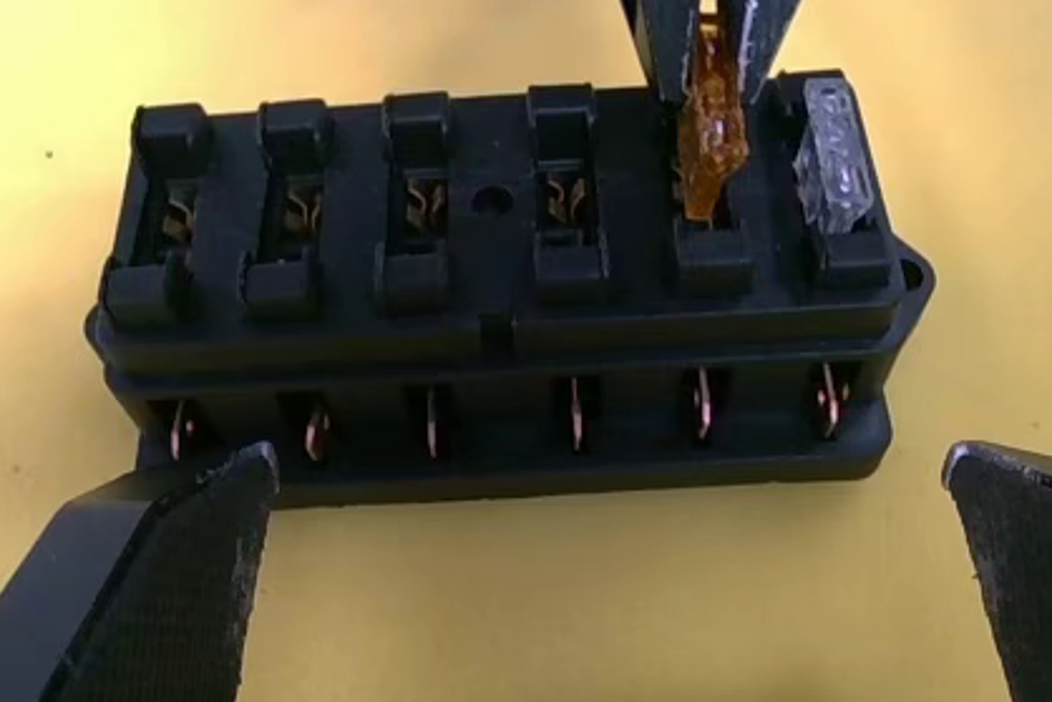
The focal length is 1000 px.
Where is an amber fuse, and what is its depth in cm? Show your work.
Location: (708, 147)
Opposite edges: (713, 13), (713, 212)
Span in the image = 212 − 13 = 199 px
Actual span ≈ 2.3 cm
Distance = focal length × actual span / span in the image = 1000 × 2.3 / 199 = 11.6 cm
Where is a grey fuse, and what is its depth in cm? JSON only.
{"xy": [836, 179], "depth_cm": 11.7}
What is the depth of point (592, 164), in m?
0.126
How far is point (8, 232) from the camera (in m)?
0.162
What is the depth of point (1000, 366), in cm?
14.4
